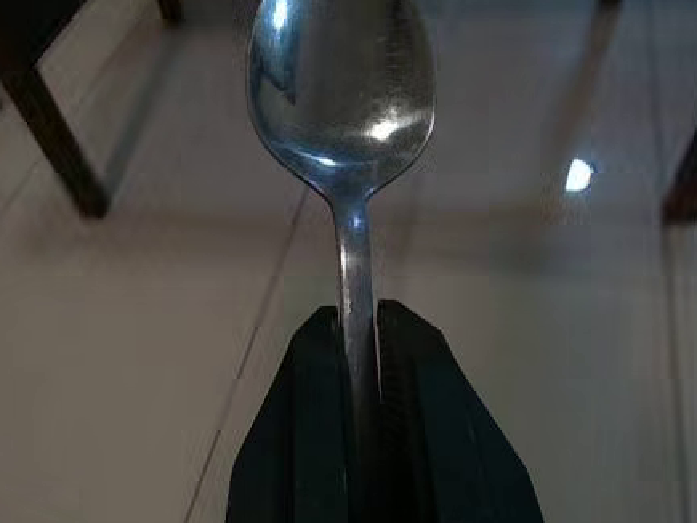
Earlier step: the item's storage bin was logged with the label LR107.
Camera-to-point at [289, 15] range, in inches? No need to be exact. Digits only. 5
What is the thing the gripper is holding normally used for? It is normally used for eating, stirring or serving food.
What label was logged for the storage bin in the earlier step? The storage bin was logged with the label LR107.
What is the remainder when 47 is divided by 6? The remainder is 5
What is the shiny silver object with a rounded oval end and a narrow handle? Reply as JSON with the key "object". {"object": "spoon"}
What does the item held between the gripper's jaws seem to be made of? Shiny metal
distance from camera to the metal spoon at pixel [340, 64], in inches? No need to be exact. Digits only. 5
